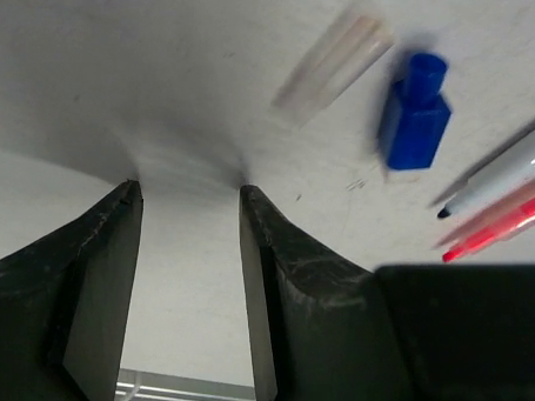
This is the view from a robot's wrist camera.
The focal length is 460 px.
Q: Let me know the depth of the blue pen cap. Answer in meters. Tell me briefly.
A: Depth: 0.114 m.
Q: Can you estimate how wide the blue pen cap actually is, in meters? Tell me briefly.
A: I'd estimate 0.016 m.
